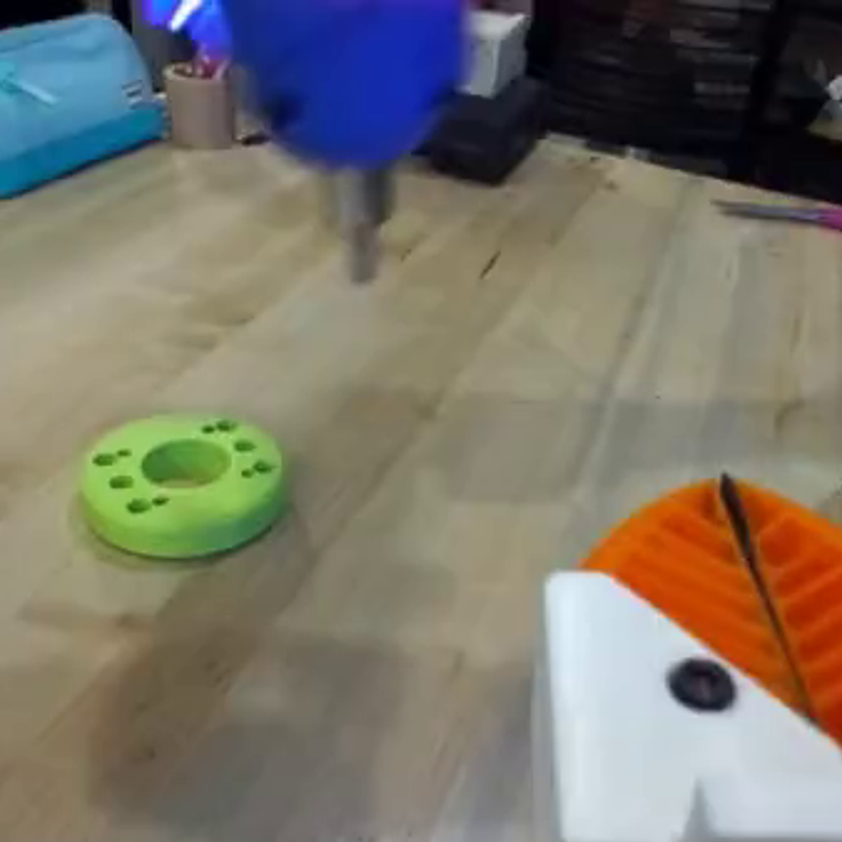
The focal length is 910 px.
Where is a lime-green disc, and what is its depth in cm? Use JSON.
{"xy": [183, 482], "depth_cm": 44.4}
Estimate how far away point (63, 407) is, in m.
0.490
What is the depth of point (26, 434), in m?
0.468
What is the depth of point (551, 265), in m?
0.730
